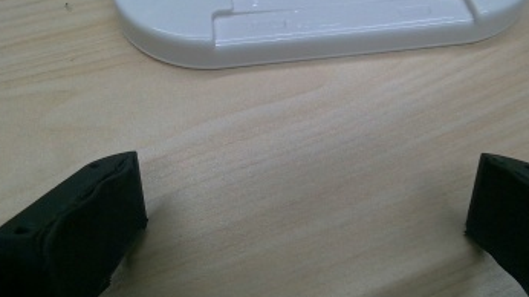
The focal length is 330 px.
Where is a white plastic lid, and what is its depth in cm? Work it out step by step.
Pixel: (213, 16)
Edges: (121, 16), (516, 16)
Size in pixels = 516 − 121 = 395 px
Actual size ≈ 14.4 cm
Distance from the camera = focal length × actual size / size in pixels = 330 × 14.4 / 395 = 12.0 cm
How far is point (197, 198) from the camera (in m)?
0.100
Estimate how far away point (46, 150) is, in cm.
10.7
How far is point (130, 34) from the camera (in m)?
0.121
